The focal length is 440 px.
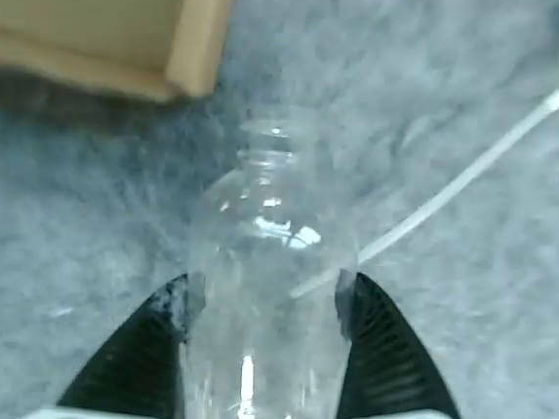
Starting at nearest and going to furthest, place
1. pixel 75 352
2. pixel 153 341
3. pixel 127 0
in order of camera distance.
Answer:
pixel 153 341, pixel 127 0, pixel 75 352

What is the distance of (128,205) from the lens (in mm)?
132

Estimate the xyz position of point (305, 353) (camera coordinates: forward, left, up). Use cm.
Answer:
(13.0, -0.8, -4.2)

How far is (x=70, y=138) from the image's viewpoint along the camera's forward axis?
12.7 centimetres

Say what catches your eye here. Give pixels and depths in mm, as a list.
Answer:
- uncapped bottle (269, 215): 125 mm

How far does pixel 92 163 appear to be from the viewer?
12.9 centimetres

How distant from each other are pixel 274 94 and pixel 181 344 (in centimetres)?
7.1

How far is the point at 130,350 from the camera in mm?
92

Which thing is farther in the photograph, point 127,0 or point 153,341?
point 127,0

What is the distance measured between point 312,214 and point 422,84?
49 mm

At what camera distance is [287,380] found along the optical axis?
13.2 cm

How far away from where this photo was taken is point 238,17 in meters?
0.120

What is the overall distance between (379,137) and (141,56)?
71mm

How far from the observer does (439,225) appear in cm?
13.4

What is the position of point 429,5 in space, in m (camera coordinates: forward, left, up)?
(0.120, -0.041, 0.056)

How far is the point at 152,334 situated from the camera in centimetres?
9.9

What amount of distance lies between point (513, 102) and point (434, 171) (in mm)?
29

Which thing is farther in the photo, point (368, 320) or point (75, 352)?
point (75, 352)
